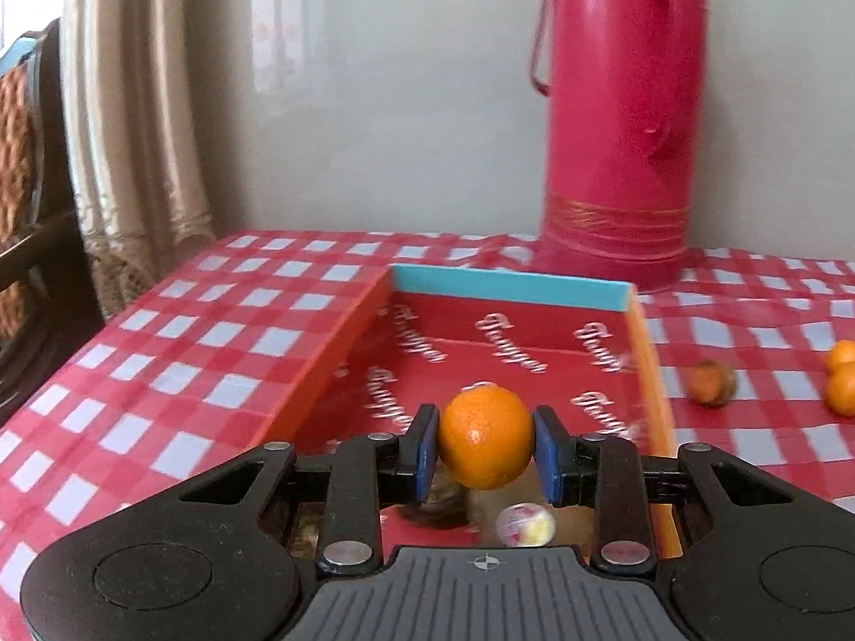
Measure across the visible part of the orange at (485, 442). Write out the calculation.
True size ≈ 3.0 cm
Opposite edges: (485, 385), (485, 490)
Size in the image = 490 - 385 = 105 px
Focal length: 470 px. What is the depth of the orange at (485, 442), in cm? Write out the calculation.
Depth = focal length × true size / size in the image = 470 × 3.0 / 105 = 13.4 cm
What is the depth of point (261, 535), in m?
0.060
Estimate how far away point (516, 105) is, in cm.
48.8
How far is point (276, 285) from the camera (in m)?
0.415
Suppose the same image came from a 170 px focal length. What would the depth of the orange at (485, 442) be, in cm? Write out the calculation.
Depth = focal length × true size / size in the image = 170 × 3.0 / 105 = 4.9 cm
